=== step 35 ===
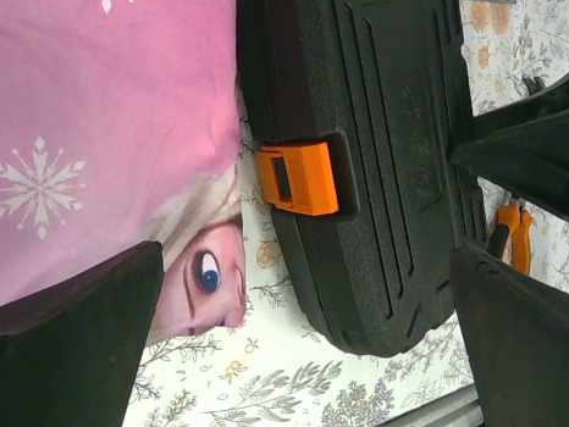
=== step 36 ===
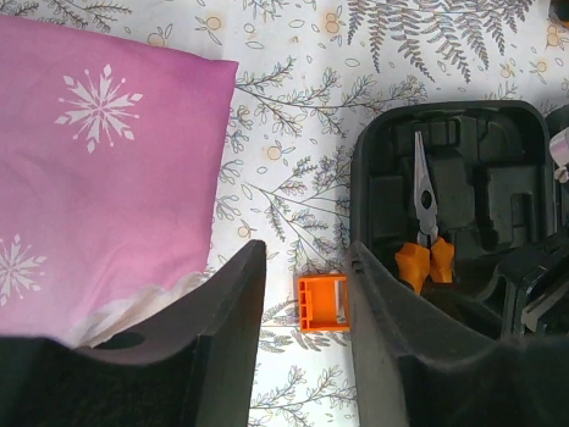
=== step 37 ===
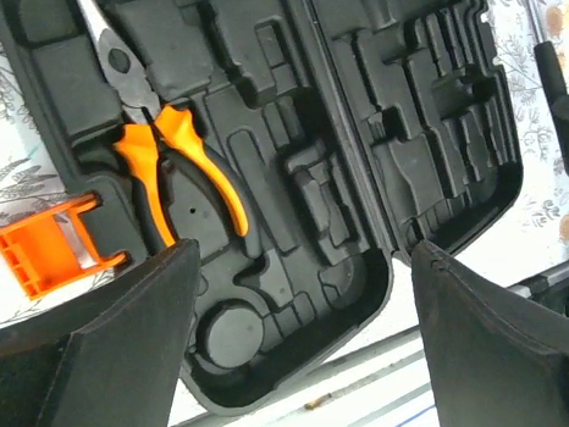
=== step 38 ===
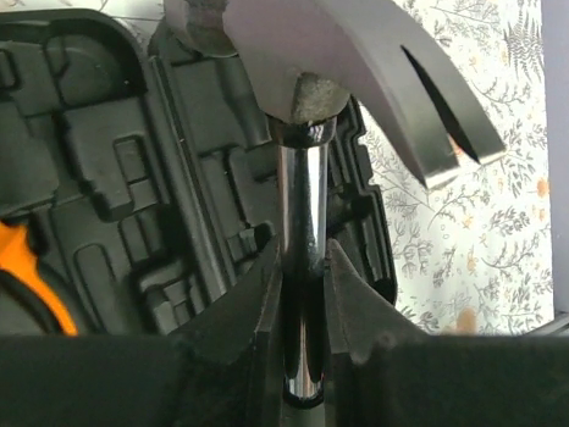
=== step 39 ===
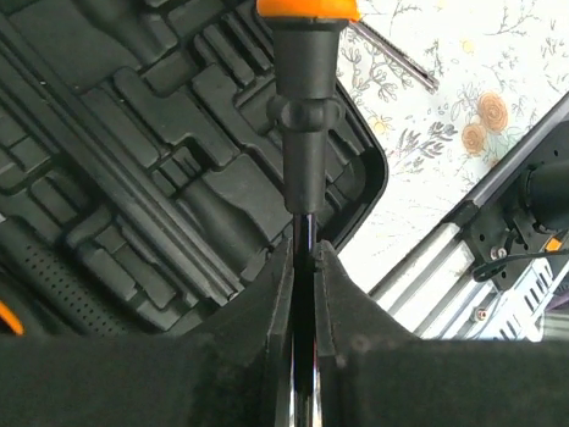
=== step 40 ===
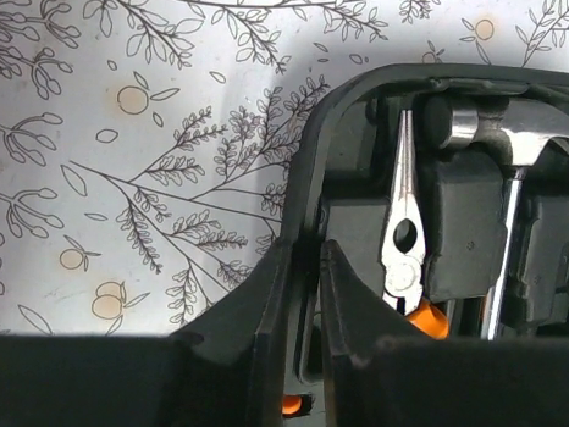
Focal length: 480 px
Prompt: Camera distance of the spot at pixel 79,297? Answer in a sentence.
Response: Measured from the camera, the spot at pixel 79,297 is 16.1cm away.

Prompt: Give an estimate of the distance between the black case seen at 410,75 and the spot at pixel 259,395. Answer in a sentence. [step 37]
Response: The segment joining the black case seen at 410,75 and the spot at pixel 259,395 has a length of 21.9cm.

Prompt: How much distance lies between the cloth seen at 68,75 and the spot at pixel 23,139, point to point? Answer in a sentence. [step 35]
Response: Going straight from the cloth seen at 68,75 to the spot at pixel 23,139 covers 2.8cm.

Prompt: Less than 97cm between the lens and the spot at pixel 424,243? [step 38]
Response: Yep.

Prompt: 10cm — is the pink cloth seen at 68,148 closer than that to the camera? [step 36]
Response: Nope.

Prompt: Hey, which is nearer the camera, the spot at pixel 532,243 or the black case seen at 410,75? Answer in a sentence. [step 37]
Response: Between the black case seen at 410,75 and the spot at pixel 532,243, the nearer to the camera turns out to be the black case seen at 410,75.

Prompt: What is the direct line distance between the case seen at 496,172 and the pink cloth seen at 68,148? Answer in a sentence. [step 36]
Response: From the case seen at 496,172 to the pink cloth seen at 68,148 it is 26.4cm.

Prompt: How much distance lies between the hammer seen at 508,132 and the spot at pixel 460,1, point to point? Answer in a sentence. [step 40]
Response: Taking depth into account, the hammer seen at 508,132 and the spot at pixel 460,1 are 5.4cm apart.

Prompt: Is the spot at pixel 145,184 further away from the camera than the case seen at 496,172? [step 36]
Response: Nope.

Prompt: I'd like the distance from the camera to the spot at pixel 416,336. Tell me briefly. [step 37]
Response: The depth of the spot at pixel 416,336 is 36.8cm.

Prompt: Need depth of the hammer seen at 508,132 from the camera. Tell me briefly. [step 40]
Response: The depth of the hammer seen at 508,132 is 16.4cm.

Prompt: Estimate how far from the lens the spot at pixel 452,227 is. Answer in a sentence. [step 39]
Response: From the look of it, the spot at pixel 452,227 is 39.3cm from the camera.

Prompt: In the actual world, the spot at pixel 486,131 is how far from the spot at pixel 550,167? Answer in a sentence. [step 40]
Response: The straight-line distance between the spot at pixel 486,131 and the spot at pixel 550,167 is 4.9cm.

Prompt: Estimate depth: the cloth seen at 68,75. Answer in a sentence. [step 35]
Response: The cloth seen at 68,75 appears at a camera distance of 17.6cm.

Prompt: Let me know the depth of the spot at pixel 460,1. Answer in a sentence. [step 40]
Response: The range from the camera to the spot at pixel 460,1 is 17.3cm.

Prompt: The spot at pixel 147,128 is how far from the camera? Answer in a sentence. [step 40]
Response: Looking through the camera, the spot at pixel 147,128 is about 15.3cm away.

